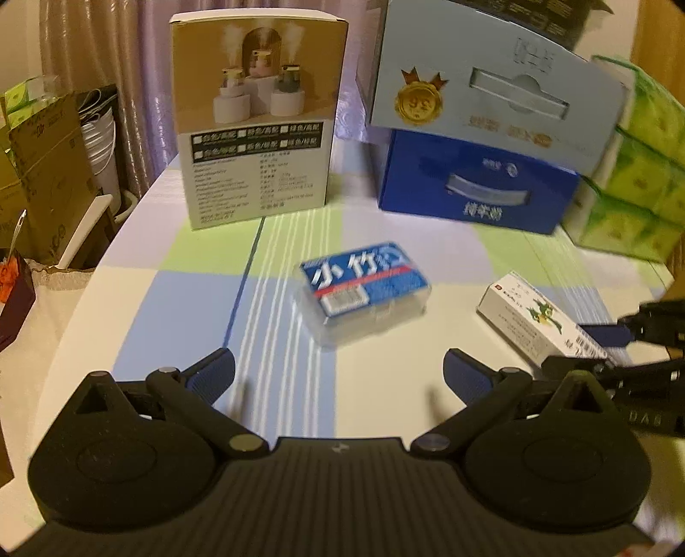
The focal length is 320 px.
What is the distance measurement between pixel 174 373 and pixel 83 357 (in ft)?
0.489

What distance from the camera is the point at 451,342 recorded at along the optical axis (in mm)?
217

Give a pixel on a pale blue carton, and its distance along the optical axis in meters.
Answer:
(492,86), 0.223 meters

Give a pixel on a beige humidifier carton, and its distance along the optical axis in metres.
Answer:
(256, 129), 0.228 metres

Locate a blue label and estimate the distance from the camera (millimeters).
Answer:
(364, 291), 201 millimeters

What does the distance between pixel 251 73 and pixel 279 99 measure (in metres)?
0.031

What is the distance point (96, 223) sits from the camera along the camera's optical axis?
0.820 m

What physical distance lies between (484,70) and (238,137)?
215 mm

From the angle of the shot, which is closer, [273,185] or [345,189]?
[273,185]

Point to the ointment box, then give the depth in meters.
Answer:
[535, 321], 0.194 meters

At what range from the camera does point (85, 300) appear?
197 millimetres

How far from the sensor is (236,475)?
4.9 centimetres

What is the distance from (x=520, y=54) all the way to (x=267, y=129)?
0.232 metres

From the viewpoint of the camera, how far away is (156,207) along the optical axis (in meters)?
0.289

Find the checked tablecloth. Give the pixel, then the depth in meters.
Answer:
[179,309], 0.209 meters

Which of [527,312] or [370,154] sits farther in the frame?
[370,154]

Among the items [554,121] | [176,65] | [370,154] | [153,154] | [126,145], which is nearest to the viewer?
[176,65]

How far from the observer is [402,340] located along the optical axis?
0.215m

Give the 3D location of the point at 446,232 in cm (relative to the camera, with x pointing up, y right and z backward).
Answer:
(4.2, 10.9, -31.1)

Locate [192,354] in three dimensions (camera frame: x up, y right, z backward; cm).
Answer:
(-5.2, -9.5, -18.6)

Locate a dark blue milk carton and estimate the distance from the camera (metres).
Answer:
(475, 184), 0.295 metres

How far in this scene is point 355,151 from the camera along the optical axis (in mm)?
425

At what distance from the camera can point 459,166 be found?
0.284 meters
